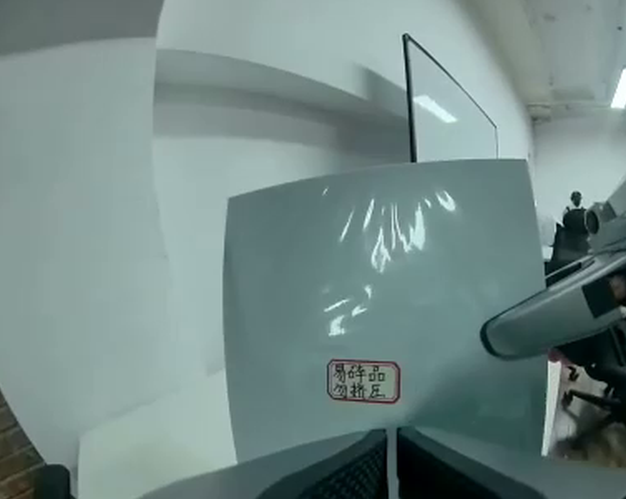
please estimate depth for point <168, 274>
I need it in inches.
Point <168, 274> sits about 19.3 in away.
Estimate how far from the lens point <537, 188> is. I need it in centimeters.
337.1 cm or so.
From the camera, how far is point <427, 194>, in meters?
0.150 m.
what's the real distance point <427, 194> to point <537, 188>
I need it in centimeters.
It comes to 509.6 cm.
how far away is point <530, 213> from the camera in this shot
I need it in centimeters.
Approximately 12.1 cm.
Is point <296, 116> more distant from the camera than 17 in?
yes
